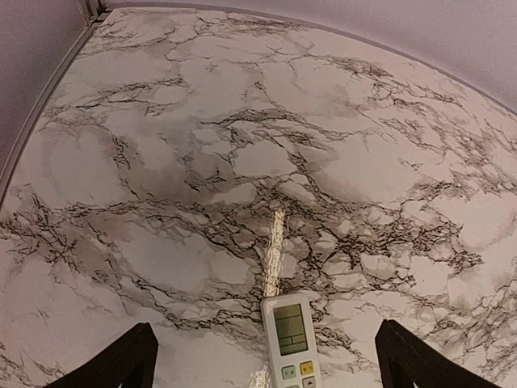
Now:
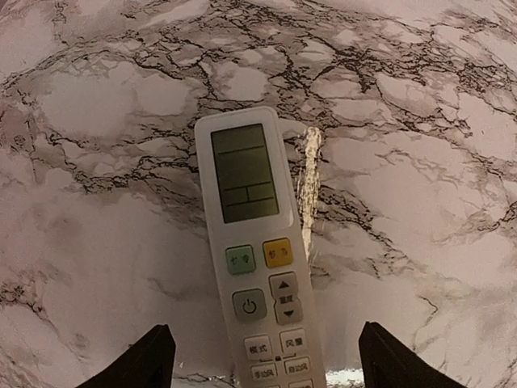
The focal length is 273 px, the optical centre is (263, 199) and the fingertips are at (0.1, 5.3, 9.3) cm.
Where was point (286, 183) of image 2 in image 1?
[311, 334]
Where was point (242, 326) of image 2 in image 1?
out of view
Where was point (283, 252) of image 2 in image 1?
[310, 368]
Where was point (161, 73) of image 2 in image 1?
[227, 251]
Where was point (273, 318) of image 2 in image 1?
out of view
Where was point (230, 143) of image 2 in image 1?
[283, 313]
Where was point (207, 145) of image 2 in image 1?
[271, 315]
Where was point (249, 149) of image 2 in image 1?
[293, 316]
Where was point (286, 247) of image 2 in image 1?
[311, 366]
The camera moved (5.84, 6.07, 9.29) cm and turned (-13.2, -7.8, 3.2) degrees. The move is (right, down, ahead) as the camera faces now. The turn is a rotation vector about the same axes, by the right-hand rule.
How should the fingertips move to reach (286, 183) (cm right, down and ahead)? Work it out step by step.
In image 1: (311, 334)
Lens distortion: too large to triangulate
Depth by eye ≈ 10.4 cm
Right of the camera = (x - centre x) · depth / focal length = (286 - 263) · 10.4 / 273 = 0.9 cm
Down from the camera = (y - centre y) · depth / focal length = (183 - 199) · 10.4 / 273 = -0.6 cm
Offset = (right, down, depth) - fingertips = (0.9, -0.6, 10.4) - (0.1, 5.3, 9.3) = (0.8, -5.9, 1.1) cm
Would closing now pinch that exact spot? no
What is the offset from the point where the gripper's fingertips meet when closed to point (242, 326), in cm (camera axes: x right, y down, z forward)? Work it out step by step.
In image 1: out of view, so can't triangulate
Depth by eye ≈ 9.7 cm
Right of the camera ≈ -0.8 cm
Down from the camera ≈ 4.9 cm
Offset = (right, down, depth) - fingertips = (-0.8, 4.9, 9.7) - (0.1, 5.3, 9.3) = (-0.9, -0.4, 0.4) cm
Would closing now pinch that exact spot? maybe
